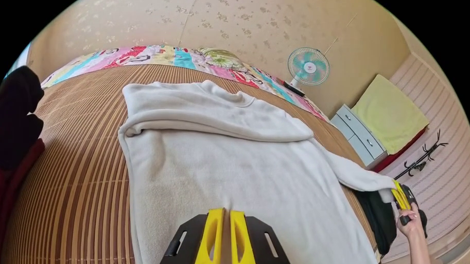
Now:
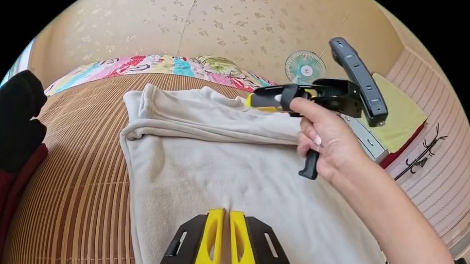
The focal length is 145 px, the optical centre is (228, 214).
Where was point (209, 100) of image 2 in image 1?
[210, 94]
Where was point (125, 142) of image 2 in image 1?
[124, 139]
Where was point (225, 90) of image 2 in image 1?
[226, 84]
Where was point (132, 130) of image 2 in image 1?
[130, 126]
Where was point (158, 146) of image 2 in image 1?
[158, 142]
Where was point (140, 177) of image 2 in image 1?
[140, 175]
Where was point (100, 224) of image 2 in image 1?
[99, 223]
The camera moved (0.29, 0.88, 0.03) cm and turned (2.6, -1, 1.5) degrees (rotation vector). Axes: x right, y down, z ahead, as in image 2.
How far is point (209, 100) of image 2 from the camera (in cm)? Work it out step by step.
Match in image 1: (210, 94)
Lens distortion: too large to triangulate
Depth ≈ 32.4 cm
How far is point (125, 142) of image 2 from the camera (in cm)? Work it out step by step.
Match in image 1: (124, 139)
Lens distortion: too large to triangulate
Depth ≈ 17.1 cm
